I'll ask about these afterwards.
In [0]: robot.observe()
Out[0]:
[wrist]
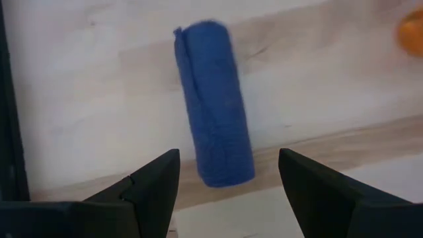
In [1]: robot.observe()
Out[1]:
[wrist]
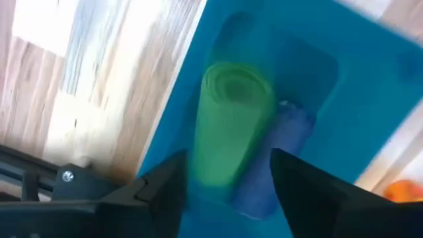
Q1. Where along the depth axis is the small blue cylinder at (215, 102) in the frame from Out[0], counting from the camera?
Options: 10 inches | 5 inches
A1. 5 inches

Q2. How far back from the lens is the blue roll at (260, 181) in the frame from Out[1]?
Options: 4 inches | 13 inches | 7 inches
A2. 7 inches

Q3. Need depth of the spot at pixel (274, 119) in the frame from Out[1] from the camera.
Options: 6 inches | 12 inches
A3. 6 inches

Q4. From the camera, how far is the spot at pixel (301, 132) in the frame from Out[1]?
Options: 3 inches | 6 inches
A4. 6 inches

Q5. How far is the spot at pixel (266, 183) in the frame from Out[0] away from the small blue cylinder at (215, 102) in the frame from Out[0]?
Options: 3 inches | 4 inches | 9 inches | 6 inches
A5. 3 inches

